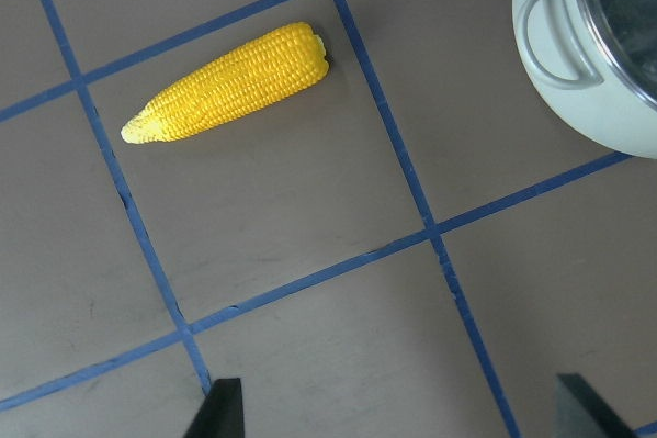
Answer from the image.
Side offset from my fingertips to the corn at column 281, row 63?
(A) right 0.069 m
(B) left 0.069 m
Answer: B
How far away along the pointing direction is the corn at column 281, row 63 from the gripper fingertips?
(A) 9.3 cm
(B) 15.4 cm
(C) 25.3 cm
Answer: C
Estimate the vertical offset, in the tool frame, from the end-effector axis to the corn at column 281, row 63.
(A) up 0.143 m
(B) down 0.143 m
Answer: A
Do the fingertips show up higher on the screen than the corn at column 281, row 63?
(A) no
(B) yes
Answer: A
